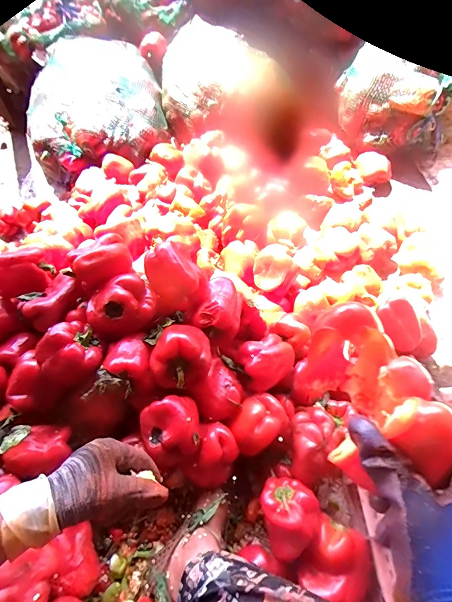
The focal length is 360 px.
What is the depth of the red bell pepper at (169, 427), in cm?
53.5
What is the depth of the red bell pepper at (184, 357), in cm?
56.1
